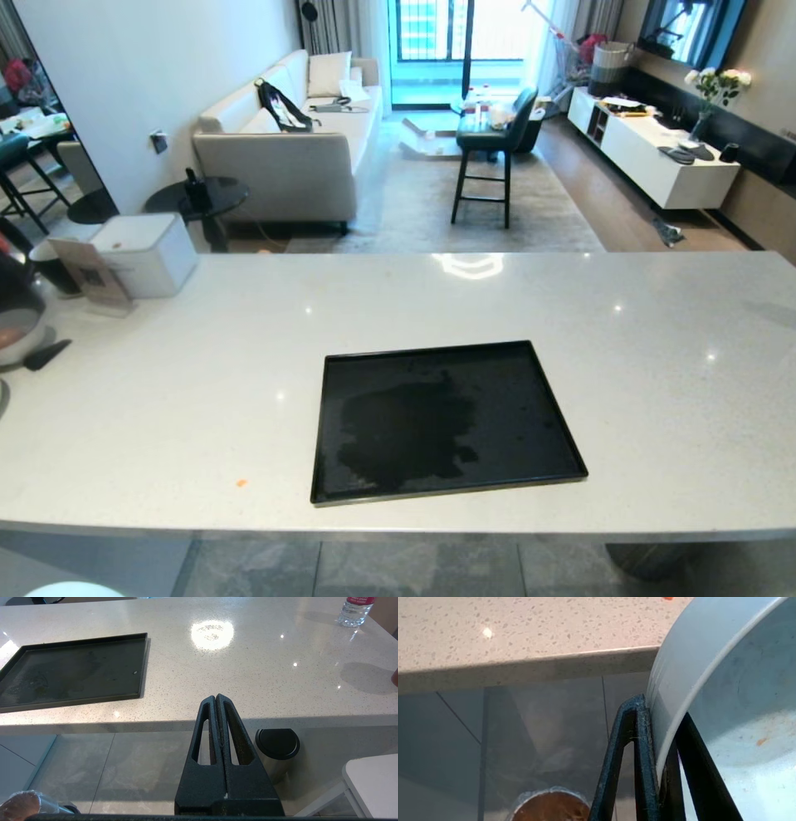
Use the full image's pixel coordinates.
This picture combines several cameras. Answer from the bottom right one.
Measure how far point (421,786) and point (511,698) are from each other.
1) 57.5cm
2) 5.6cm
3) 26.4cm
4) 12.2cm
1) 57.5cm
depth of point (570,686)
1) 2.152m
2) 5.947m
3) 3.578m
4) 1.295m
4) 1.295m
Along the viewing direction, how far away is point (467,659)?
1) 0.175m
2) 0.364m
2) 0.364m
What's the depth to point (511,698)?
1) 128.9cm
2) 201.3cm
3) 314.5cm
1) 128.9cm
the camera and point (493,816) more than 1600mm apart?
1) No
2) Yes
1) No
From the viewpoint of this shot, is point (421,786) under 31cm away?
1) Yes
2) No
2) No
